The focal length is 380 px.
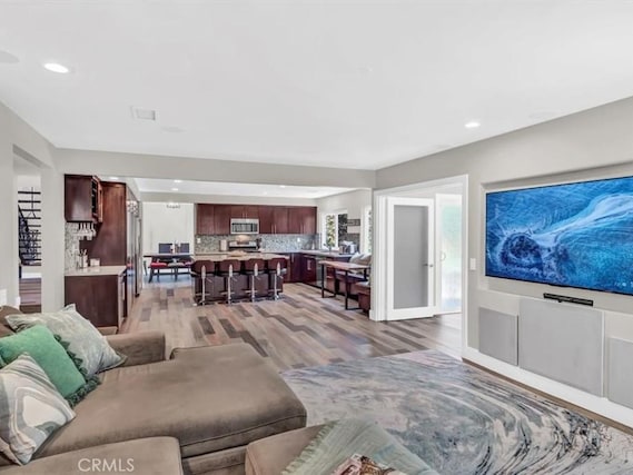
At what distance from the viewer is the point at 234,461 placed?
2.05m

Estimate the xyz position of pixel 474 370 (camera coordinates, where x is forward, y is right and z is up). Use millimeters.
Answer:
(3990, 1681, -1420)

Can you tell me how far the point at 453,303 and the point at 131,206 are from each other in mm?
6406

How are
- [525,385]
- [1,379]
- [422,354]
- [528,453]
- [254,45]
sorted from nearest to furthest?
[1,379]
[254,45]
[528,453]
[525,385]
[422,354]

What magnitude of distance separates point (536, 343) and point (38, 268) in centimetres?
936

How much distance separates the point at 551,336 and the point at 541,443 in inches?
41.0

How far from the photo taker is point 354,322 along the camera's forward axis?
6150 mm

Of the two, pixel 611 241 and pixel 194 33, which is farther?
pixel 611 241

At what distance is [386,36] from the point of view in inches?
77.6

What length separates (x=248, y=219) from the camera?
36.9ft

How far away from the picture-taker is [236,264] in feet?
26.4

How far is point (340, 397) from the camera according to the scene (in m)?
3.35

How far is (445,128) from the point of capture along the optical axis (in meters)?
3.68

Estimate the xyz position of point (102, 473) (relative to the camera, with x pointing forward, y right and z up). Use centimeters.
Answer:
(151, -85, -94)

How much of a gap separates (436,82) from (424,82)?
0.27ft

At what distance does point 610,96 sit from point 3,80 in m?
4.29

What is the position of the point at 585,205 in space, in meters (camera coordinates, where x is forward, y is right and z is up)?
(3.12, 2.25, 0.27)

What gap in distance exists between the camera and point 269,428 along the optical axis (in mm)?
2122

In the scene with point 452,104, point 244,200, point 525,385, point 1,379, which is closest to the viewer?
point 1,379

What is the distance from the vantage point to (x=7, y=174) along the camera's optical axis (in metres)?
2.93

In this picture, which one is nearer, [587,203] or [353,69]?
[353,69]

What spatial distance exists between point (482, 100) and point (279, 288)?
6.42 m

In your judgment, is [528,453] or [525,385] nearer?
[528,453]
